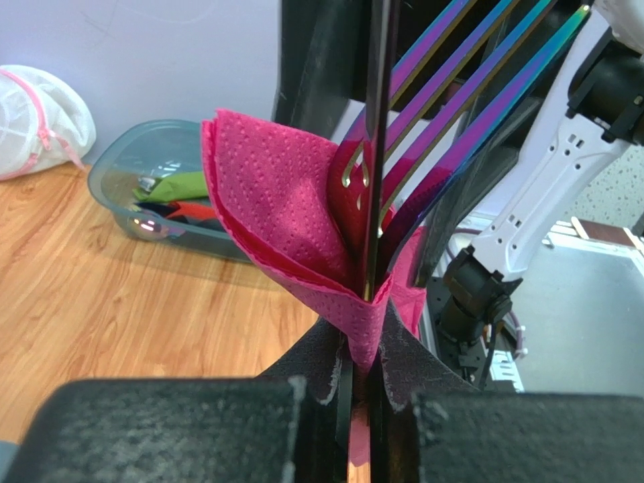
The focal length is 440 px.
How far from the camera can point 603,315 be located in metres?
0.707

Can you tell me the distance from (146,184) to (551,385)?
2.225ft

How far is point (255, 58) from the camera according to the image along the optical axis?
68.8 centimetres

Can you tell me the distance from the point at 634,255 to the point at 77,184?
3.475 ft

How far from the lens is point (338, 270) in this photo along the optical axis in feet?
0.338

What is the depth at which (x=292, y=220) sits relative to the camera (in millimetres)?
99

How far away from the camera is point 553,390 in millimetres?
570

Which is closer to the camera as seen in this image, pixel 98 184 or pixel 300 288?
pixel 300 288

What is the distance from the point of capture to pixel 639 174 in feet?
7.158

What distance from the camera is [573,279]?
2.511 ft

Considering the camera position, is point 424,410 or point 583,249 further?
point 583,249

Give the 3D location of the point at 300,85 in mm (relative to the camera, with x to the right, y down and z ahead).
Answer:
(-6, -47, 132)

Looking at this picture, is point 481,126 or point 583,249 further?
point 583,249

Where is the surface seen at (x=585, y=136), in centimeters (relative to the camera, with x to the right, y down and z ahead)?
(26.6, -10.6, 41.5)

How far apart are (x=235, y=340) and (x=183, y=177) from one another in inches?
11.98

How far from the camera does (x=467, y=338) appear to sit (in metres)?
0.591

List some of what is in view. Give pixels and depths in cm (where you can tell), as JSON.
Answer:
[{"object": "utensils", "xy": [468, 96]}, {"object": "napkin", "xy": [282, 201], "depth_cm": 9.9}]

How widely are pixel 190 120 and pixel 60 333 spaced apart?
397mm
